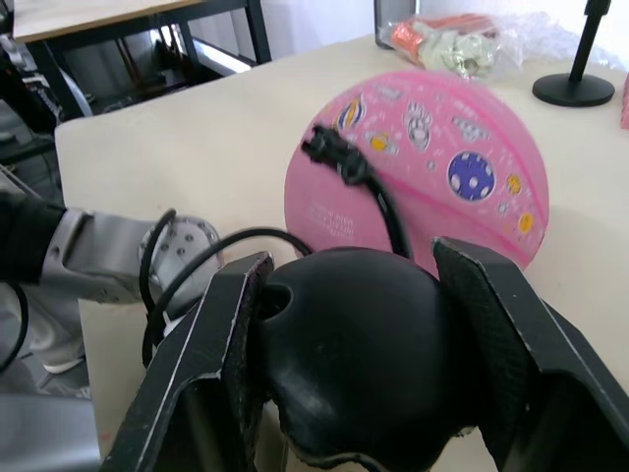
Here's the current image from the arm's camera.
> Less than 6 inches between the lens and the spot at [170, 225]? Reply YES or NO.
NO
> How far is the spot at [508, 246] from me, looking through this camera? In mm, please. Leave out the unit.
206
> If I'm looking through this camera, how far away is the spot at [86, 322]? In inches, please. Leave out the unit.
13.1
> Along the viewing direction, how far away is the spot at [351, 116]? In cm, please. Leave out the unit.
21.6
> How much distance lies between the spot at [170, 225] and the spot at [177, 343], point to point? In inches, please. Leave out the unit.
8.8
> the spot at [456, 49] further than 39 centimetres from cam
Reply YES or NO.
YES
